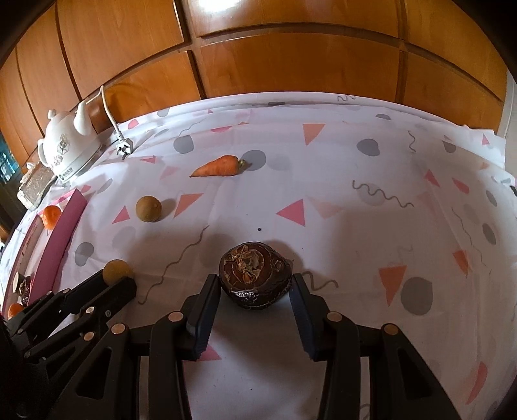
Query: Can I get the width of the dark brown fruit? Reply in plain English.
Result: Roughly 3.9 cm.
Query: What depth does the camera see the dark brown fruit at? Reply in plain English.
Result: Roughly 10.7 cm.
